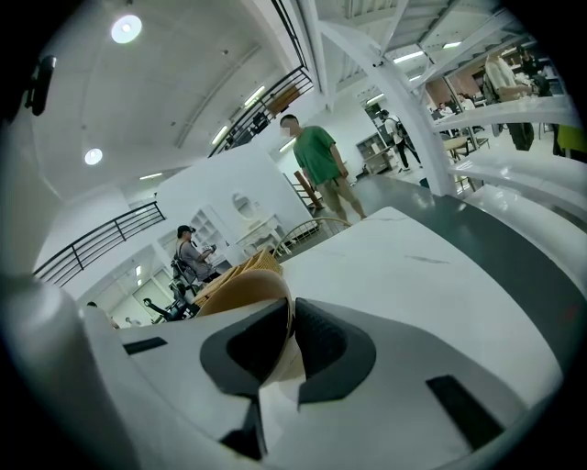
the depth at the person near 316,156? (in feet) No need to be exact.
Around 5ft.
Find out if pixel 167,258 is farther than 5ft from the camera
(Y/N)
Y
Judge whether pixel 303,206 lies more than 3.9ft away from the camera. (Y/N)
Y
